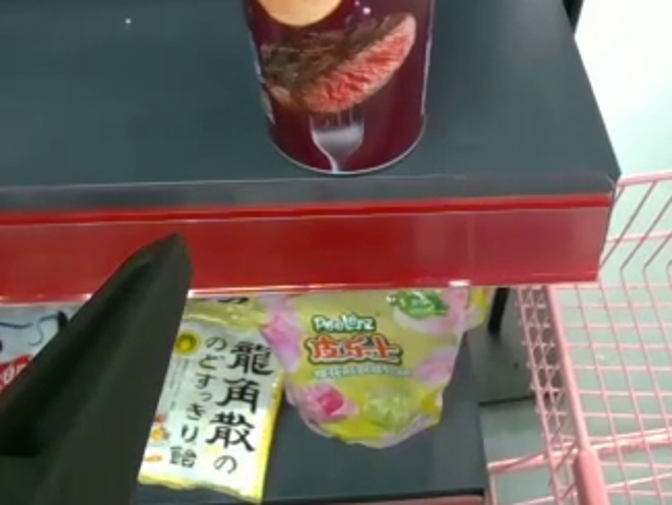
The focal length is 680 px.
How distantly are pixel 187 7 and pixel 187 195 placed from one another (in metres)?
0.131

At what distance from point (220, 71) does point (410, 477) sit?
0.435 m

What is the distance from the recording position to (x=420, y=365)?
549 millimetres

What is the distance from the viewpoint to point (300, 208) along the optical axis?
0.265 meters

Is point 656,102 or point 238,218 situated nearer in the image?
point 238,218

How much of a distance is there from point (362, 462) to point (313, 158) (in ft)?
1.428

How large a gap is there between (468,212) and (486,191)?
0.45 inches

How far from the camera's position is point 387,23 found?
21.8 centimetres

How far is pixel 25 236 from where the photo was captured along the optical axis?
27.1cm

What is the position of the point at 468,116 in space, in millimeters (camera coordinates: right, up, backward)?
(56, 57, -285)

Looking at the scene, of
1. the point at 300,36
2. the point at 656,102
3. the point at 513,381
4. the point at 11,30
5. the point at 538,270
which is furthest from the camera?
the point at 656,102

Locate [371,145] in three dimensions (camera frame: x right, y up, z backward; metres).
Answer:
(0.014, 0.039, -0.255)

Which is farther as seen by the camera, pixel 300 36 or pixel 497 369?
pixel 497 369

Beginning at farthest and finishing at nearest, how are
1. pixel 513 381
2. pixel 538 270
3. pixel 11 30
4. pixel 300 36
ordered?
pixel 513 381 → pixel 11 30 → pixel 538 270 → pixel 300 36

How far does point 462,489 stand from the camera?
1.983ft

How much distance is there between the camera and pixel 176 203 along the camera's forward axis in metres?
0.268

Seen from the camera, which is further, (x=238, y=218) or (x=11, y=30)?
(x=11, y=30)

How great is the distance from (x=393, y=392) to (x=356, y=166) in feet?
1.160

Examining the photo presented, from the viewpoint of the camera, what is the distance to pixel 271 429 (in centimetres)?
64.5

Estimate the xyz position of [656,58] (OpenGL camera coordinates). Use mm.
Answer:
(891, 536, -1836)

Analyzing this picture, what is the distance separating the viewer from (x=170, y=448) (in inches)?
24.67

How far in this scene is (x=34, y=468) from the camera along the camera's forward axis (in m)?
0.080

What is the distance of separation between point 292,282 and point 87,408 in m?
0.190
